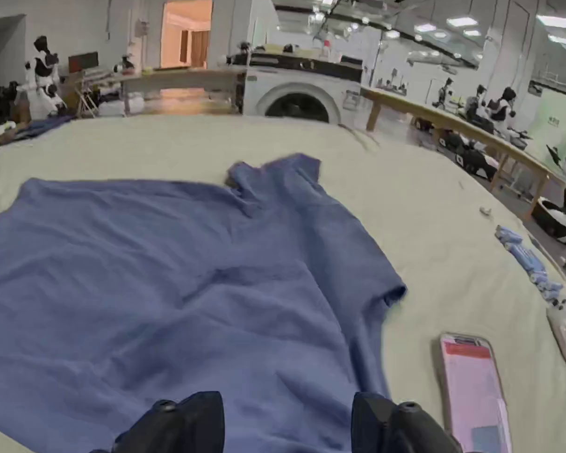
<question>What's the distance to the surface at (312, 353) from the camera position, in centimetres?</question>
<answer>Around 19.2 centimetres.</answer>
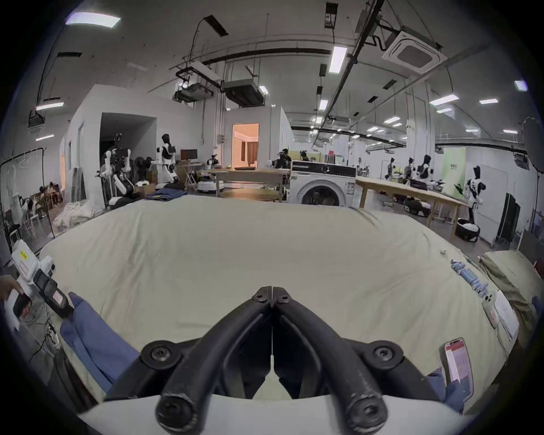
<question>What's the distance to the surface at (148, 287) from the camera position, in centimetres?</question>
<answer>Around 26.7 centimetres.</answer>
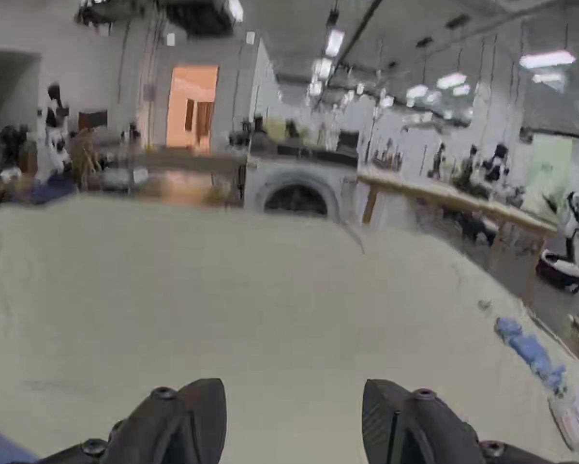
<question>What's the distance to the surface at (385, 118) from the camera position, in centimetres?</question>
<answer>Around 729.2 centimetres.</answer>
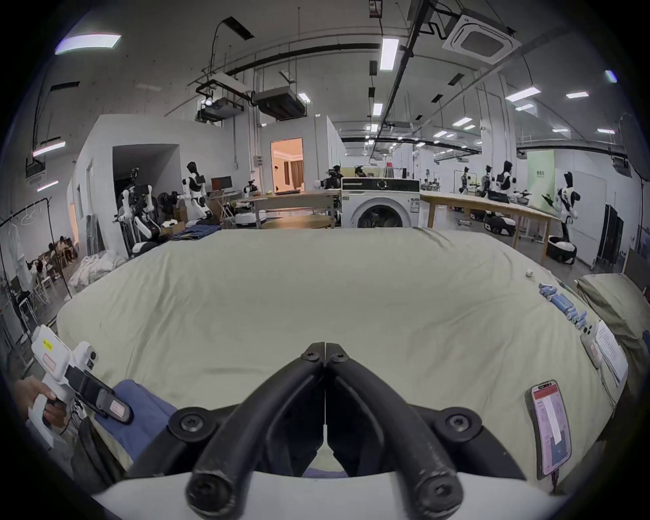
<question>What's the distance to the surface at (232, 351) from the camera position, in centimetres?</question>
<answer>Around 27.2 centimetres.</answer>
